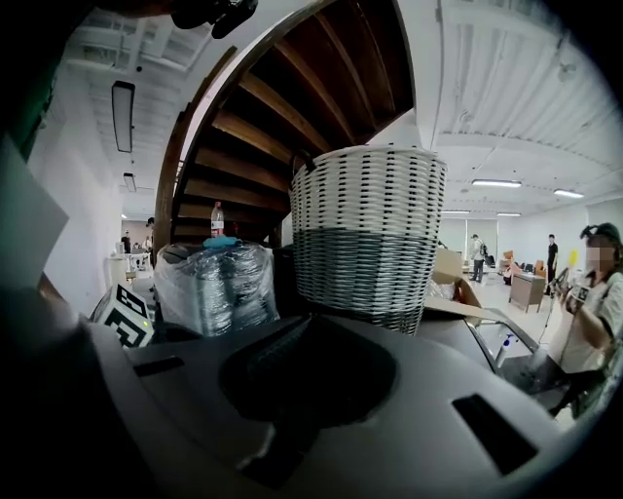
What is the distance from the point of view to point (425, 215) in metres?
0.201

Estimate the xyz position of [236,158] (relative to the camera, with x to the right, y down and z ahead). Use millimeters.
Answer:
(-618, -693, 1001)

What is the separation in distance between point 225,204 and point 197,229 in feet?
1.412

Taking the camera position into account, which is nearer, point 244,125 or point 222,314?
point 222,314

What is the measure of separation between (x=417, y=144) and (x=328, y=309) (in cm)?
176.4

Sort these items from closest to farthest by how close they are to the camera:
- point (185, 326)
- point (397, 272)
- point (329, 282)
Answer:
point (397, 272), point (329, 282), point (185, 326)

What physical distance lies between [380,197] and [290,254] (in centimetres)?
106.8

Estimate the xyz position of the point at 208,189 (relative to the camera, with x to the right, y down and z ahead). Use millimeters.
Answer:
(-880, -466, 1044)

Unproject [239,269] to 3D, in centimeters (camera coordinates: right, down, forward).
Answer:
(-32.9, 11.1, 61.6)

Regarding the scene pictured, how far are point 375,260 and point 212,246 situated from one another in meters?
0.667

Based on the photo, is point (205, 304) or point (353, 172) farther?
point (205, 304)

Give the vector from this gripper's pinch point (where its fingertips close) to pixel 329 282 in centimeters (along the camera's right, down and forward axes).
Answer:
(3.8, 1.9, 17.0)

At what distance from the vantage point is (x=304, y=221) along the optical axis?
30.8cm

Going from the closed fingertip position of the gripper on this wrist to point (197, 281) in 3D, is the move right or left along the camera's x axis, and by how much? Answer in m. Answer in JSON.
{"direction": "left", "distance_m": 0.444}

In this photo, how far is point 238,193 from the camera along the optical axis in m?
1.296

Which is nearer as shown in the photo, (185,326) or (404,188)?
(404,188)

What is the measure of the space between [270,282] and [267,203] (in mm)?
1097

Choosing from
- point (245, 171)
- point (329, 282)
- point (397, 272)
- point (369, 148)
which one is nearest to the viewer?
point (369, 148)

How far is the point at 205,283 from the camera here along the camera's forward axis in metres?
0.496

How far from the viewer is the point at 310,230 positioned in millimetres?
296

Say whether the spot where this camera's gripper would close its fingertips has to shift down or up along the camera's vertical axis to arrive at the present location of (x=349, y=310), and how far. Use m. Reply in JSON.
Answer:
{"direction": "down", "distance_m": 0.070}

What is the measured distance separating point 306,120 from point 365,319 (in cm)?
138.2

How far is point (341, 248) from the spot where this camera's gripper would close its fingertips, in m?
0.164

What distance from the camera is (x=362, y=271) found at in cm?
24.5

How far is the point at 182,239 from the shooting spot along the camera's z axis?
1.261m

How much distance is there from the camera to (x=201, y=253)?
502 millimetres

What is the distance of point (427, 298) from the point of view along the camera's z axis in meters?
0.541
